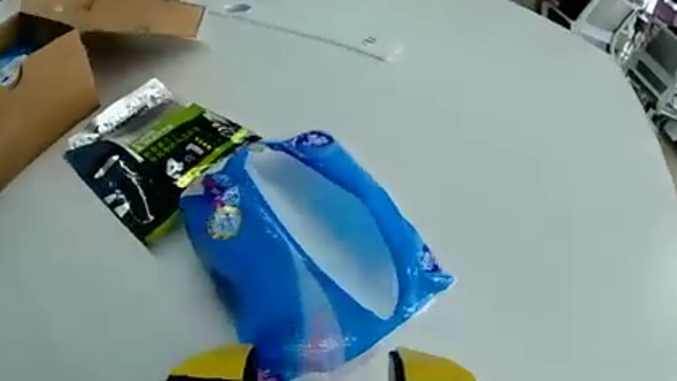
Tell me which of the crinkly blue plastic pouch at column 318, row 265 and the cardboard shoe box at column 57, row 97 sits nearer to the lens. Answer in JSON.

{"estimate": "crinkly blue plastic pouch"}

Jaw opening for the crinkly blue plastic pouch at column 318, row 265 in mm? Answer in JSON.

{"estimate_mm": 90}

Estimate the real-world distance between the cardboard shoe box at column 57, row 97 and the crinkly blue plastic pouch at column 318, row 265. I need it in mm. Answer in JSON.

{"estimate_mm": 281}

